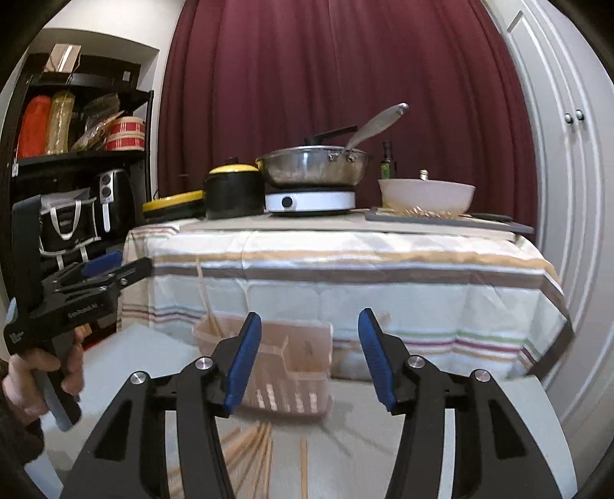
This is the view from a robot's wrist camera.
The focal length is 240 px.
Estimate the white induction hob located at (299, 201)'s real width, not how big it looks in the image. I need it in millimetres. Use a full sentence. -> The span of the white induction hob located at (299, 201) from edge to edge is 61 millimetres.
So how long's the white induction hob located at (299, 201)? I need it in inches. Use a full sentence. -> The longest measurement of the white induction hob located at (299, 201) is around 9 inches.
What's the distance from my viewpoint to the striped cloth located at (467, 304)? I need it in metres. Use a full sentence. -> The striped cloth located at (467, 304) sits 0.36 metres from the camera.
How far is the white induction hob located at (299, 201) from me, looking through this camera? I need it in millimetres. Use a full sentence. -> Looking through the camera, the white induction hob located at (299, 201) is about 544 millimetres away.
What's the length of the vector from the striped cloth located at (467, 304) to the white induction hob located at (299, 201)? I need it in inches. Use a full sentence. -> Measured point to point, the striped cloth located at (467, 304) and the white induction hob located at (299, 201) are 17 inches apart.
